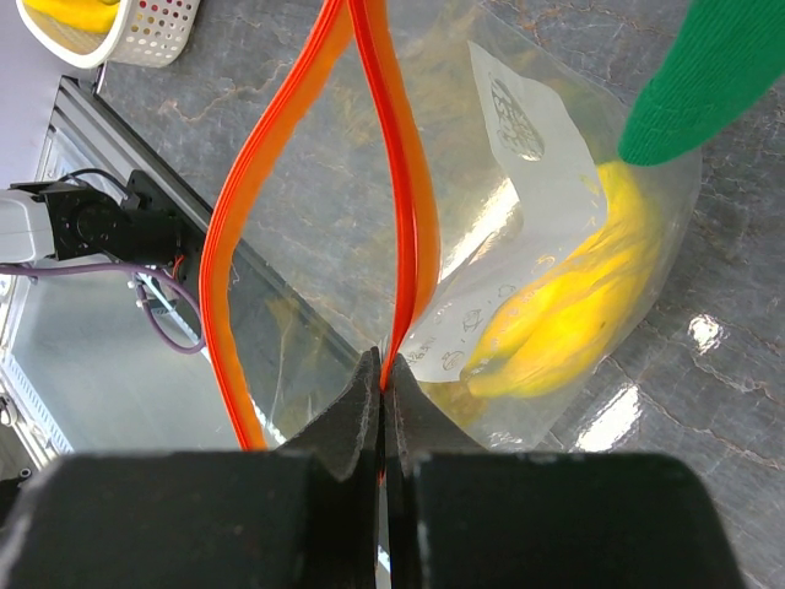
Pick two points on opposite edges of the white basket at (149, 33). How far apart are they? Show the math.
Physical size: about 16.6 cm
Opposite edges: (34, 34), (188, 34)
Size in pixels = 188 - 34 = 154 px
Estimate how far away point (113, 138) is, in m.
0.61
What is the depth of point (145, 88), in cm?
56.8
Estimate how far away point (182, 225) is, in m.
0.54
